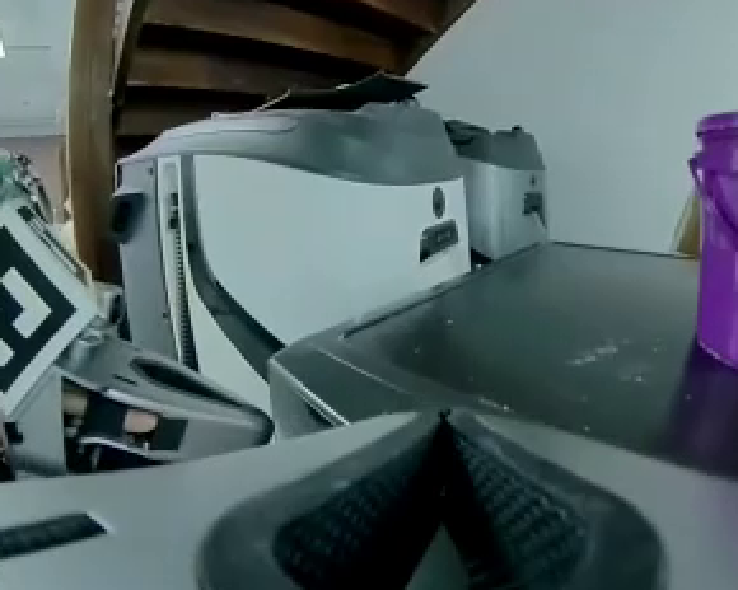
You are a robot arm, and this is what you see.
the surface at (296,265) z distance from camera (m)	0.52
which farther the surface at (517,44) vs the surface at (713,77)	surface at (517,44)
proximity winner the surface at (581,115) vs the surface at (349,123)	surface at (349,123)
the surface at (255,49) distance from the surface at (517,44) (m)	1.07
